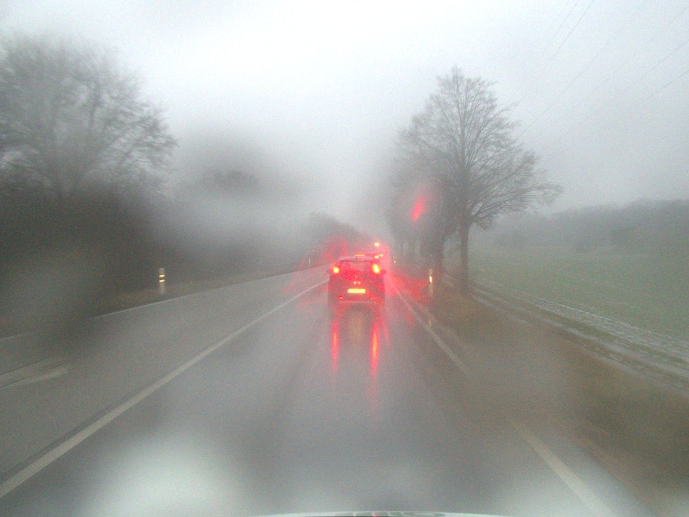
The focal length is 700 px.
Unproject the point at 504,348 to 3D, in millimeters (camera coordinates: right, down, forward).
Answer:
(2725, 1465, 11809)

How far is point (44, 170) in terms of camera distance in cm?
2832

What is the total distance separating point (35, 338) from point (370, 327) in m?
8.81

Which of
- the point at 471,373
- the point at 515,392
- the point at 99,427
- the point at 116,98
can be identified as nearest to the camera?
the point at 99,427

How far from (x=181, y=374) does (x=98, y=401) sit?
1.83m

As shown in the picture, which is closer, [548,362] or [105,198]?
[548,362]

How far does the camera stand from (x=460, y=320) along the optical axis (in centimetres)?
1613

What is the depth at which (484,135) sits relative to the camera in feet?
133

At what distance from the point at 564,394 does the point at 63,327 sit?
33.6ft

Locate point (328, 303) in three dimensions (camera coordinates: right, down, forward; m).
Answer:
(-0.44, 1.16, 18.99)

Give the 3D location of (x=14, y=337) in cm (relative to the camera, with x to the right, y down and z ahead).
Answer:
(-575, 132, 1221)

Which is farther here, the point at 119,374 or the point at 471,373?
the point at 471,373

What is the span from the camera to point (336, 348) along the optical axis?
19022 millimetres

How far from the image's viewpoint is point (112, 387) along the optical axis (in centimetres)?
781

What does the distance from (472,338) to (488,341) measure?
459mm

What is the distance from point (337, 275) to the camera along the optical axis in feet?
62.5

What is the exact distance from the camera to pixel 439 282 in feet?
78.0

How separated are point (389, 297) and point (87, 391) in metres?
12.0

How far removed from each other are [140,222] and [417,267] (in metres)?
18.6

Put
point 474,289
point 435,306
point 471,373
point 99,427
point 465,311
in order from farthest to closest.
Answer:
point 474,289 → point 435,306 → point 465,311 → point 471,373 → point 99,427

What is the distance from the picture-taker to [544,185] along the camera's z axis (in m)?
41.1

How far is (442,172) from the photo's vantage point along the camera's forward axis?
41.6 m
